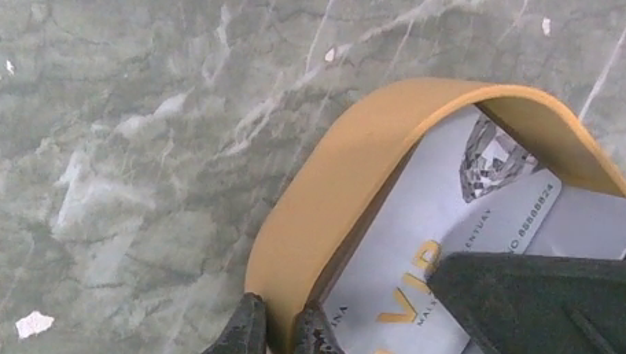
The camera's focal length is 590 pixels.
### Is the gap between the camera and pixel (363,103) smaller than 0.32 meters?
Yes

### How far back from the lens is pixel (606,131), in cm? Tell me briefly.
In this image, the depth of pixel (606,131) is roughly 22.1 centimeters.

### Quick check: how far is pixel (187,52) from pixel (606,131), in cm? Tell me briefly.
The estimated distance from pixel (606,131) to pixel (187,52) is 15.7 centimeters.

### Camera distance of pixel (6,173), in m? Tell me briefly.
The estimated depth of pixel (6,173) from the camera is 0.139 meters.

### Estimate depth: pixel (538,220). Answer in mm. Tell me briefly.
From the lens, pixel (538,220) is about 168 millimeters away.

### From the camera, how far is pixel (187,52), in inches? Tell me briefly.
In this image, the depth of pixel (187,52) is roughly 5.9 inches.

